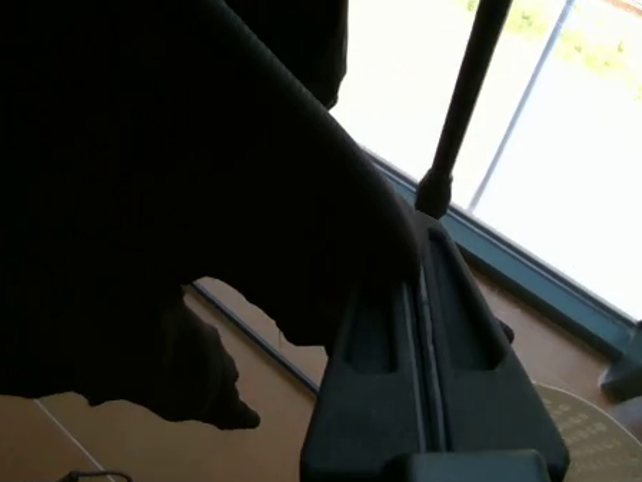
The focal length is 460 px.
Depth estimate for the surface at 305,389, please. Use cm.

about 115.1 centimetres

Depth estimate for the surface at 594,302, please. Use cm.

about 122.5 centimetres

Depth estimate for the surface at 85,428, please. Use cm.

about 110.4 centimetres

